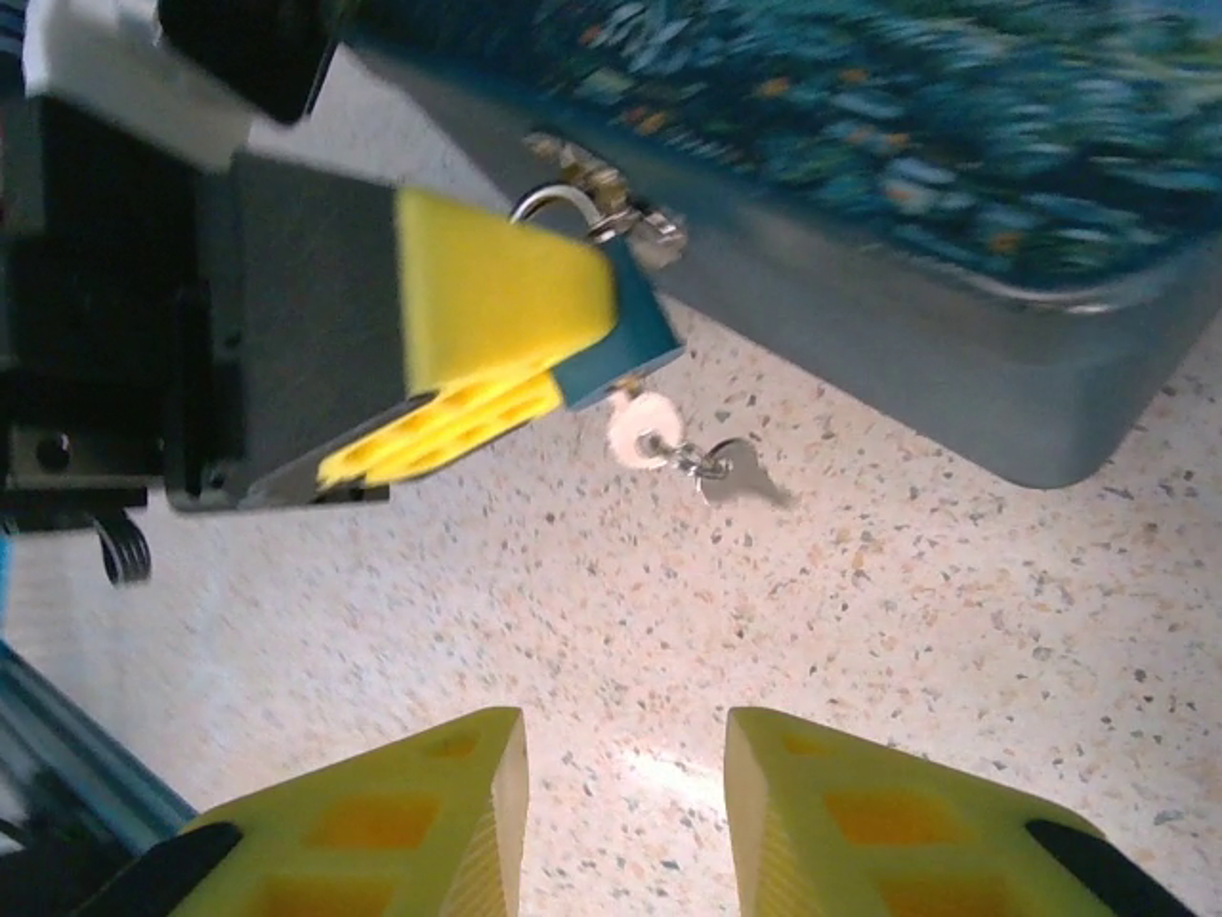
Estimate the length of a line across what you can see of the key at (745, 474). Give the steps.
Physical span ≈ 1.5 cm
Endpoints: (745, 494), (747, 441)
Span in the image = sqrt((747 - 745)^2 + (494 - 441)^2) = 53 px
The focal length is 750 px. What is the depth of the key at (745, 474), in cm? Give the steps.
Distance from the camera = focal length * physical span / span in the image = 750 * 1.5 / 53 = 21.2 cm
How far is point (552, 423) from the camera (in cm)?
25.3
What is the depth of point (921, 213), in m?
0.086
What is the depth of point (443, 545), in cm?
28.1
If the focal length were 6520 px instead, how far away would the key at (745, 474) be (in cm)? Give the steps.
Distance from the camera = focal length * physical span / span in the image = 6520 * 1.5 / 53 = 184.5 cm
